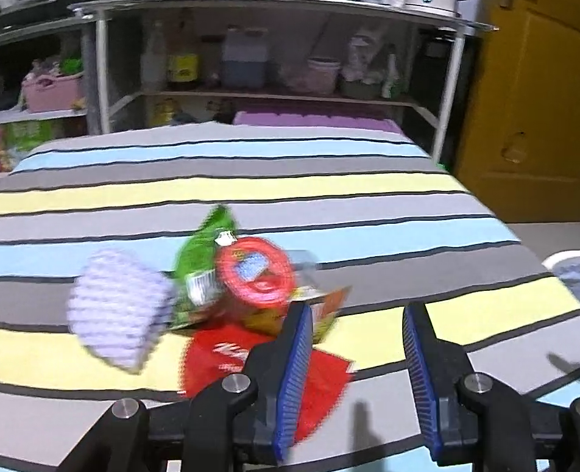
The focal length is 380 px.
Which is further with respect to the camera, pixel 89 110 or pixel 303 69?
pixel 303 69

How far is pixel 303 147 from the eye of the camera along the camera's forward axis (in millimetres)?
479

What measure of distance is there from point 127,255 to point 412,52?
4.416ft

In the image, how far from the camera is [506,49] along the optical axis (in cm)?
91.7

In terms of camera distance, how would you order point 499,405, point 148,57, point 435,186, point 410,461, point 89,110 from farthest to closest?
point 148,57 → point 89,110 → point 435,186 → point 410,461 → point 499,405

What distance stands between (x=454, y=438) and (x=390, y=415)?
0.14m

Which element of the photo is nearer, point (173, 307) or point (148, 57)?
point (173, 307)

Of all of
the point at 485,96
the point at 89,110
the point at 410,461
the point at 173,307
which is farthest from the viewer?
the point at 485,96

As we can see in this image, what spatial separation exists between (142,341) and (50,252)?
0.518 feet

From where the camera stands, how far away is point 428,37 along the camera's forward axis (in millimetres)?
1182

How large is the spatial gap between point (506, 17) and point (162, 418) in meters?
1.25

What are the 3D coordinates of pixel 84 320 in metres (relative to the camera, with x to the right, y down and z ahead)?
(-0.122, 0.050, 0.193)

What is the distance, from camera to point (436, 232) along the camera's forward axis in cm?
33.4

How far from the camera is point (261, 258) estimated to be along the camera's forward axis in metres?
0.22

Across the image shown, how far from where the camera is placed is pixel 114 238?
305 mm

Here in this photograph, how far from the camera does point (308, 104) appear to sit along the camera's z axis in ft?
4.15

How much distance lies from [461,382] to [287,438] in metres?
0.04

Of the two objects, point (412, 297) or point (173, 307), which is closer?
point (173, 307)

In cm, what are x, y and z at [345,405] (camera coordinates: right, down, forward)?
(2.7, 9.4, 19.1)

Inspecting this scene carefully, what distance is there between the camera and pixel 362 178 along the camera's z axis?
42.0 cm

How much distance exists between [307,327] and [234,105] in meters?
1.27

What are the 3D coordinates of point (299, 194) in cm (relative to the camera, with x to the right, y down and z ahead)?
(0.9, -4.2, 38.0)

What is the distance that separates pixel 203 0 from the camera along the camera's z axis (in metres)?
0.80
